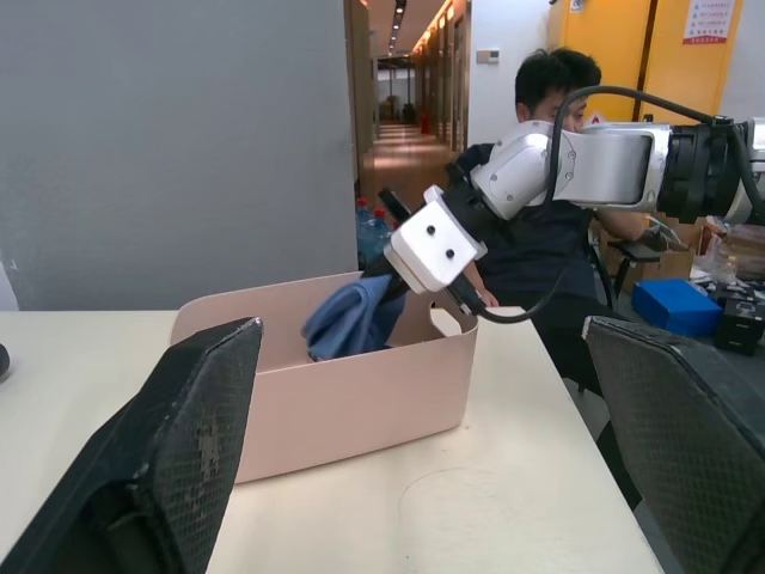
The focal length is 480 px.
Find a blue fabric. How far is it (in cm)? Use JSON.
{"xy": [352, 325], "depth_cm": 35.9}
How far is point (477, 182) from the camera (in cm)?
32.5
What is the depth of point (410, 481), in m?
0.342
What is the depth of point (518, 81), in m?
1.026
